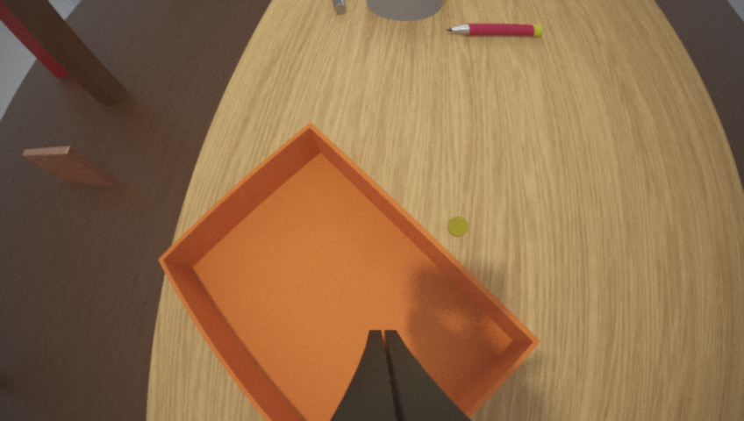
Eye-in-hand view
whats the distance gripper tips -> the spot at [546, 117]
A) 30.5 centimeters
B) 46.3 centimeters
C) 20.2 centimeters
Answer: A
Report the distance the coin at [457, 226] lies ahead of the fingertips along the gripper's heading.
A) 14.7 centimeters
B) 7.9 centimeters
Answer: A
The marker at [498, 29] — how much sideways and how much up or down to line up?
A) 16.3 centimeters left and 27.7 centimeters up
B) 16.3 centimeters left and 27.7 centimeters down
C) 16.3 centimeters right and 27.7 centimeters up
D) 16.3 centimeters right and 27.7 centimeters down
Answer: C
